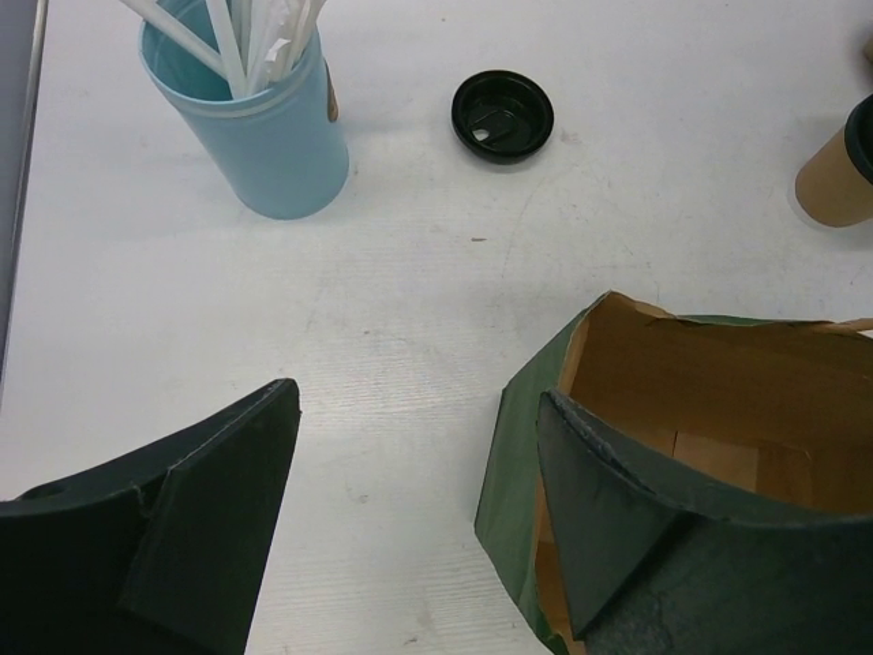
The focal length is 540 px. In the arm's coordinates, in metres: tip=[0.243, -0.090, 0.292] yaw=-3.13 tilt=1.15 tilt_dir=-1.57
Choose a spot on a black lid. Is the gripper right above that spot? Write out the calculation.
Black lid: pixel (501, 112)
Where the gripper would land: (420, 447)
Error right in the image ~ 0.067 m
Error up in the image ~ 0.295 m
Image right, in the arm's axes = (cos(yaw), sin(yaw)) = (cos(-3.13), sin(-3.13)) = (-1.000, -0.012)
Image up, in the arm's axes = (-sin(yaw), cos(yaw)) = (0.012, -1.000)
Move = error right * image right + error up * image up = 0.067 * (-1.000, -0.012) + 0.295 * (0.012, -1.000) = (-0.063, -0.296) m
Target = tip + move = (0.243, -0.090) + (-0.063, -0.296) = (0.180, -0.386) m
Distance to move = sqrt((-0.063)**2 + (-0.296)**2) = 0.303 m
Lined up (within 0.02 m)? 0.303 >= 0.02, so no
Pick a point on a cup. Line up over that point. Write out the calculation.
Cup: pixel (274, 142)
Where the gripper would land: (420, 447)
Error right in the image ~ -0.102 m
Error up in the image ~ 0.194 m
Image right, in the arm's axes = (cos(yaw), sin(yaw)) = (cos(-3.13), sin(-3.13)) = (-1.000, -0.012)
Image up, in the arm's axes = (-sin(yaw), cos(yaw)) = (0.012, -1.000)
Move = error right * image right + error up * image up = -0.102 * (-1.000, -0.012) + 0.194 * (0.012, -1.000) = (0.104, -0.193) m
Target = tip + move = (0.243, -0.090) + (0.104, -0.193) = (0.347, -0.283) m
Distance to move = sqrt(0.104**2 + (-0.193)**2) = 0.219 m
Lined up before moving (within 0.02 m)? 0.219 >= 0.02, so no
